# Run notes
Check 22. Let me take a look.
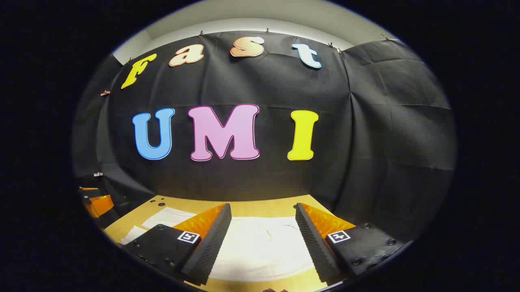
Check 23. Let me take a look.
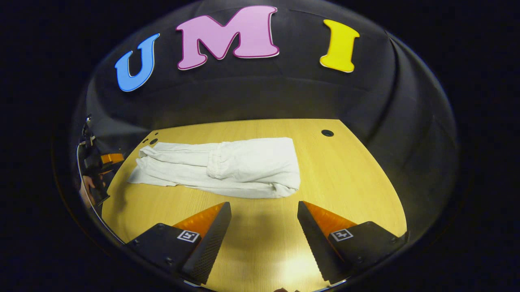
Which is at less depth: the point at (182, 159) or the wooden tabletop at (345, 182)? the wooden tabletop at (345, 182)
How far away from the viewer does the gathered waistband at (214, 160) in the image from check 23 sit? 36.3 cm
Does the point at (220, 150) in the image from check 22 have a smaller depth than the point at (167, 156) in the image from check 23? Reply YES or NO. NO
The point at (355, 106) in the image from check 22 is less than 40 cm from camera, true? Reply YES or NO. NO
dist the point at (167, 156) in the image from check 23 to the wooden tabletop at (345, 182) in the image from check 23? 61.2 cm
